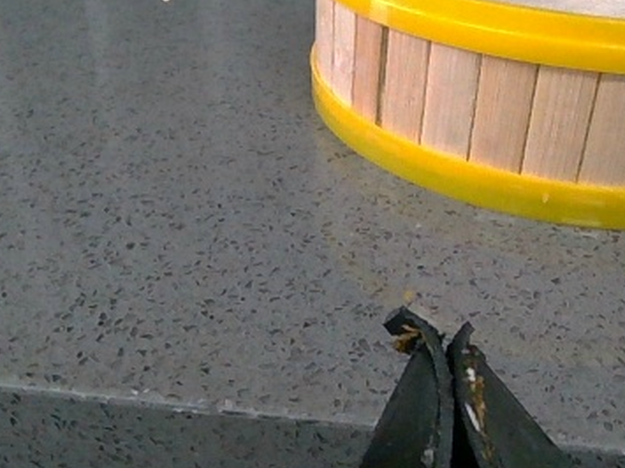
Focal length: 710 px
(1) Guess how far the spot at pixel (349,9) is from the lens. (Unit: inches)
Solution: 9.4 in
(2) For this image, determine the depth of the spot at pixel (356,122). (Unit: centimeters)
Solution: 25.8 cm
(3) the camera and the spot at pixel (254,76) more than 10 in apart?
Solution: yes
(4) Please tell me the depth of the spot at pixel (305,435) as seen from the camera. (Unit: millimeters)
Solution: 164 mm
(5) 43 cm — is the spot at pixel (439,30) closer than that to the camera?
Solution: yes
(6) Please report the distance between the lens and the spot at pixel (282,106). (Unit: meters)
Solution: 0.300 m
